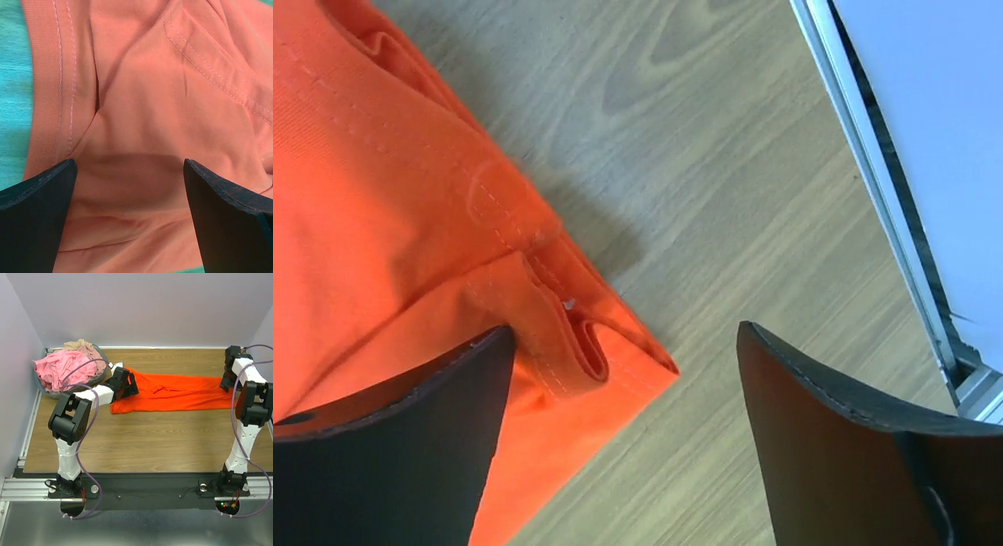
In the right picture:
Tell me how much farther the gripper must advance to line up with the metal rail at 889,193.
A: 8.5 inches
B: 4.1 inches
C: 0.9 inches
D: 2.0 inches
B
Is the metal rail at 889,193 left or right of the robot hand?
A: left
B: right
B
